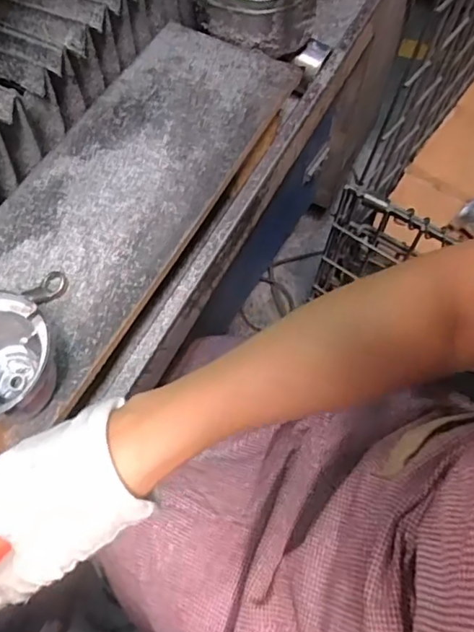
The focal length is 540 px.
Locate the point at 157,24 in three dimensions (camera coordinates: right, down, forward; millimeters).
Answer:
(-99, -364, 624)

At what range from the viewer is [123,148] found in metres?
0.546

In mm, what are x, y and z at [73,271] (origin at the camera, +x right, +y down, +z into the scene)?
(-152, -42, 489)

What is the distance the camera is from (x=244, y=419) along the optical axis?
30.9 centimetres

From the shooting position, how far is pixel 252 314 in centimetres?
123.1

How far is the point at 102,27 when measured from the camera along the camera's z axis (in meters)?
0.529

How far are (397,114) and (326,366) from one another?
0.490 metres

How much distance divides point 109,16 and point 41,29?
0.073 meters

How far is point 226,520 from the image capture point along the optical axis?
557 mm

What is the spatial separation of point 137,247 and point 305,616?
1.037ft

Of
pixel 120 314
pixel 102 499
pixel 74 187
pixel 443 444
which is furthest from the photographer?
pixel 74 187

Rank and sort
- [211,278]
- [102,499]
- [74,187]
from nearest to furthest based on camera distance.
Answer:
[102,499] < [74,187] < [211,278]

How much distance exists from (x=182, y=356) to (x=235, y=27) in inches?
16.61

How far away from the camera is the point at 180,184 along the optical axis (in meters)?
0.532

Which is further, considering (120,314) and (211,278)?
(211,278)

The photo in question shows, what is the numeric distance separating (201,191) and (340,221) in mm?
381

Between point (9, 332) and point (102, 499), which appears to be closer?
point (102, 499)

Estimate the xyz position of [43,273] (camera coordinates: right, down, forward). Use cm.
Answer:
(-17.9, -4.0, 48.5)

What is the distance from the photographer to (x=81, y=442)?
0.960 feet

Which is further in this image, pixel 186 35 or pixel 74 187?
pixel 186 35

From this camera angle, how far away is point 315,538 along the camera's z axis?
46.0cm

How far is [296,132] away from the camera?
64.6 cm

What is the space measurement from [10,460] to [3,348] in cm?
16.6
